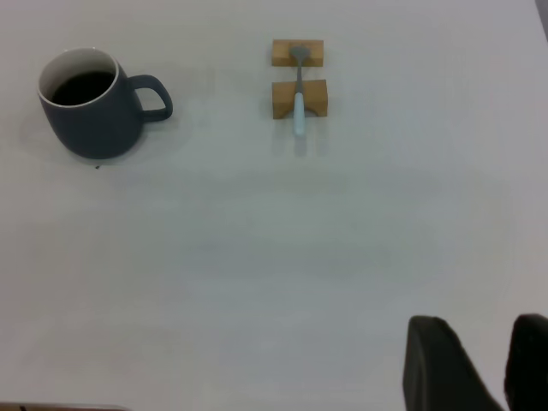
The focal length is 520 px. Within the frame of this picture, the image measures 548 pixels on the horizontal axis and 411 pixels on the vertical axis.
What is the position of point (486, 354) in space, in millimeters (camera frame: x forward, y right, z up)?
(458, 189, -126)

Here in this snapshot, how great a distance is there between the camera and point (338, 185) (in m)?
0.55

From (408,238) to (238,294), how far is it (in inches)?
6.89

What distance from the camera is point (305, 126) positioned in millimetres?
584

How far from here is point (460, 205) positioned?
0.53m

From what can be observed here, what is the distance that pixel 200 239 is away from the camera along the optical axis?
0.52 m

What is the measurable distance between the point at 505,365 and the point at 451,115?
274 millimetres

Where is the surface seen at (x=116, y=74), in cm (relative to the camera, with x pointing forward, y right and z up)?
(50.9, -14.9, 13.2)

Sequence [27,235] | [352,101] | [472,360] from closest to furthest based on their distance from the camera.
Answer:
[472,360]
[27,235]
[352,101]

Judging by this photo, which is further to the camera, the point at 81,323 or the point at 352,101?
the point at 352,101

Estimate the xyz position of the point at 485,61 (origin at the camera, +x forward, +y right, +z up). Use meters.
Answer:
(0.623, 0.255, 0.177)

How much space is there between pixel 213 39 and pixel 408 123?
0.859 feet

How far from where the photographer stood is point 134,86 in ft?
1.75

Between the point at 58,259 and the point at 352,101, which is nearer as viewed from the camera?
the point at 58,259

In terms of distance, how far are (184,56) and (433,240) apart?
14.38 inches

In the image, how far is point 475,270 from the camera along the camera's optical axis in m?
0.50

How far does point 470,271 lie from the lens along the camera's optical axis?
19.50 inches

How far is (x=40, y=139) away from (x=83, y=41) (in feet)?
0.50

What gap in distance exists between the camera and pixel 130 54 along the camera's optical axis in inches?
25.34

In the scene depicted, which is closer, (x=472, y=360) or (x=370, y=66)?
(x=472, y=360)

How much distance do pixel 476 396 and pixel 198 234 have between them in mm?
447

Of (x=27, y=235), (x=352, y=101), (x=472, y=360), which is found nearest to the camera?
(x=472, y=360)

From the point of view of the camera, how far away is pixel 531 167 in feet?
1.80
